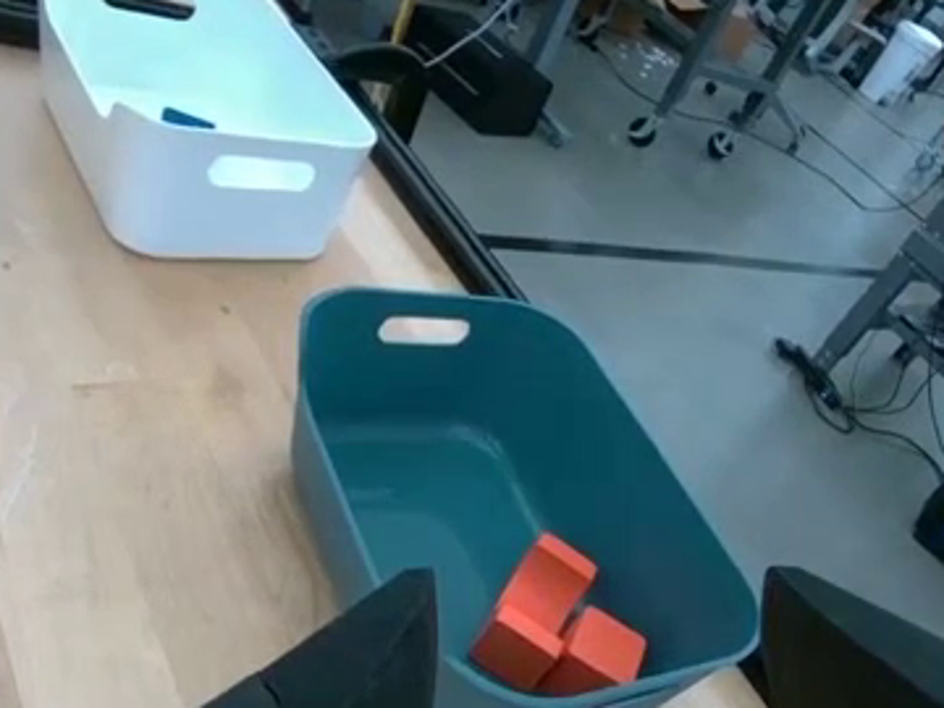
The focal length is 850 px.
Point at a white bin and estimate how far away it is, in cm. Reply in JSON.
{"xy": [229, 190], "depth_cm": 42.7}
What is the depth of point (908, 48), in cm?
501.7
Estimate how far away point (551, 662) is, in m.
0.334
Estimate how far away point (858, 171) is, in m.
4.627
